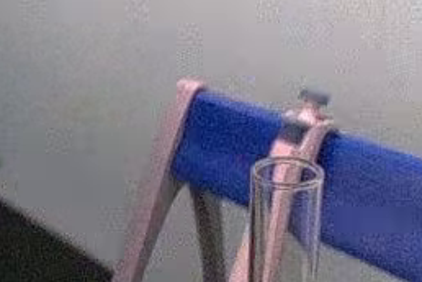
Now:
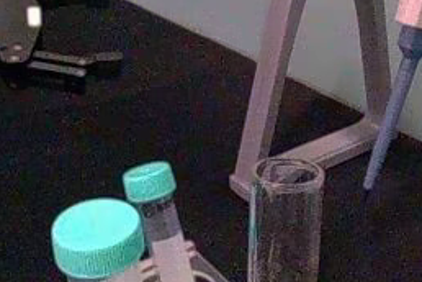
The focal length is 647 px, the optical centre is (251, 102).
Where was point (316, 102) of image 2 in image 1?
out of view
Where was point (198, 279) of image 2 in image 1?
out of view
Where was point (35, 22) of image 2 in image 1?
out of view
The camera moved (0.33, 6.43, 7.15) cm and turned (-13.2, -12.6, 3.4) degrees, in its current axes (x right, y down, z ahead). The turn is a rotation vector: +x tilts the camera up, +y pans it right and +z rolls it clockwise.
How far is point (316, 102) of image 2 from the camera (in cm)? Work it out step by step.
In image 1: out of view, so can't triangulate
Depth by eye ≈ 63.5 cm
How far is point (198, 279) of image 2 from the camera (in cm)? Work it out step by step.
In image 1: out of view, so can't triangulate
Depth by eye ≈ 31.6 cm
